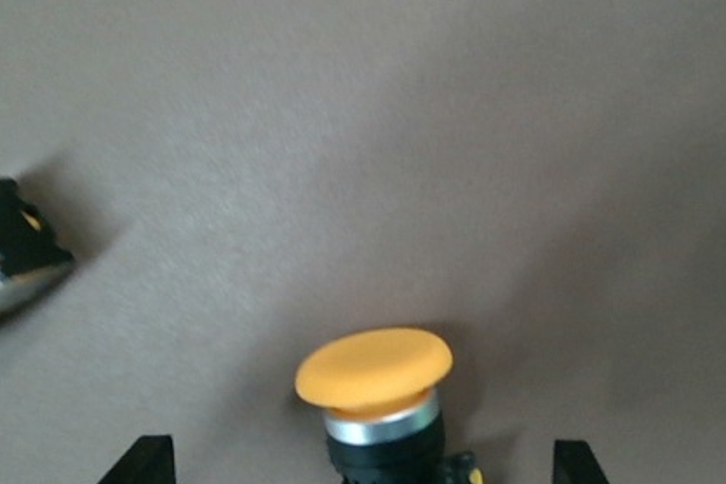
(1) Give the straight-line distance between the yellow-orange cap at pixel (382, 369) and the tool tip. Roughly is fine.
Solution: The yellow-orange cap at pixel (382, 369) is 3 centimeters away.
